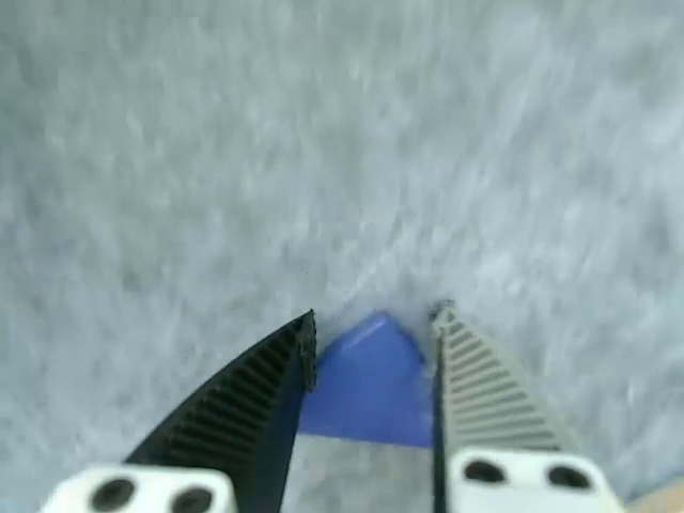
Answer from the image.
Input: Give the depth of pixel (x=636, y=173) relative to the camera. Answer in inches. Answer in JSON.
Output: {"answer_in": 4.1}
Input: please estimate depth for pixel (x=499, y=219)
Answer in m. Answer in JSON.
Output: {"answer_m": 0.109}
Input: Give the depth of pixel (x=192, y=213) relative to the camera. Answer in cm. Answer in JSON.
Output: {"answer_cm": 11.3}
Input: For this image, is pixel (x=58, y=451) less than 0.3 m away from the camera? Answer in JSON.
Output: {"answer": true}
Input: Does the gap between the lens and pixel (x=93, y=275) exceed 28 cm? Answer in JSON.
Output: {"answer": false}
